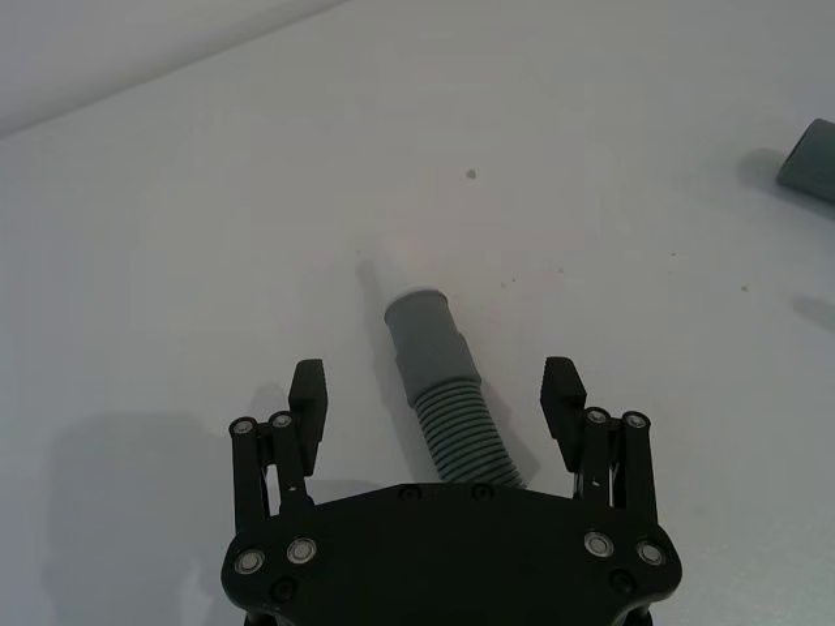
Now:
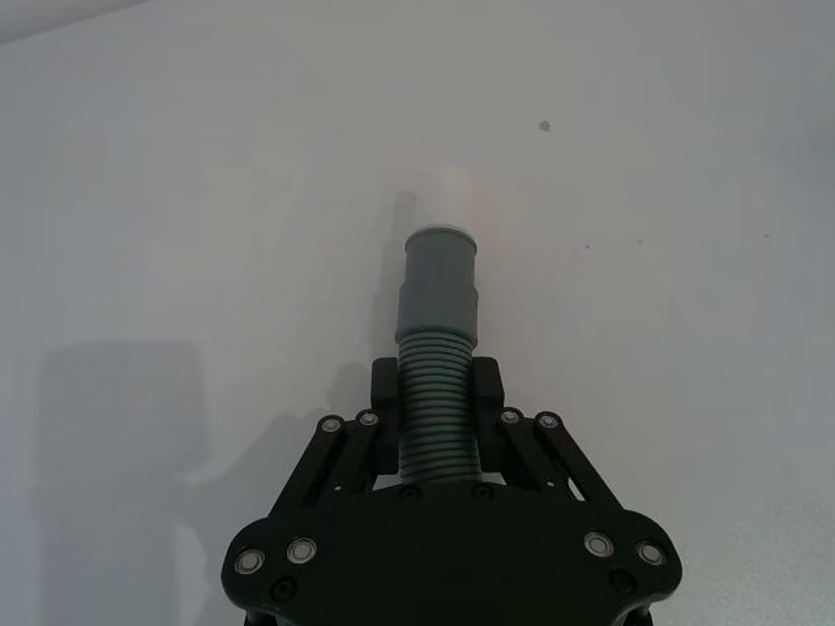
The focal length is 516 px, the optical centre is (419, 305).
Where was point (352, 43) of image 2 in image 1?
[297, 117]
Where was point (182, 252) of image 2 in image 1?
[151, 320]
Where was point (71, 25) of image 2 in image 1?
[44, 125]
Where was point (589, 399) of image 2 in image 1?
[522, 417]
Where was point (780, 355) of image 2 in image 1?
[690, 360]
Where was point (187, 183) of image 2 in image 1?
[153, 257]
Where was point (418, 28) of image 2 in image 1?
[355, 98]
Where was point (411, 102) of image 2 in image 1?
[352, 165]
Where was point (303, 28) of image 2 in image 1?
[253, 107]
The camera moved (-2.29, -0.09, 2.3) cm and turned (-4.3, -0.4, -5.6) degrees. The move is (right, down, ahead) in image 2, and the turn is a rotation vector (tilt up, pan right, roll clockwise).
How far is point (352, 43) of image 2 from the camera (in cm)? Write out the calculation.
Same point in image 1: (297, 117)
Lens distortion: small
Corrected for the turn = (297, 117) rotated by (4.3, 0.4, 5.6) degrees = (318, 61)
Disparity in x = 318 − 352 = -34 px
Pixels from centre = 318 − 419 = -101 px
Depth = (focal length × move right − pixels from centre × move ahead) ÷ disparity = (516 × (-2.29) − (-101) × 2.3) ÷ (-34) = (-1181.64 − (-232.3)) ÷ (-34) = -949.34 ÷ (-34) = 27.9 cm
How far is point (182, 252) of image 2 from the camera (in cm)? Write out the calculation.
Same point in image 1: (151, 320)
Lens distortion: small
Corrected for the turn = (151, 320) rotated by (4.3, 0.4, 5.6) degrees = (157, 255)
Disparity in x = 157 − 182 = -25 px
Pixels from centre = 157 − 419 = -262 px
Depth = (focal length × move right − pixels from centre × move ahead) ÷ disparity = (516 × (-2.29) − (-262) × 2.3) ÷ (-25) = (-1181.64 − (-602.6)) ÷ (-25) = -579.04 ÷ (-25) = 23.2 cm
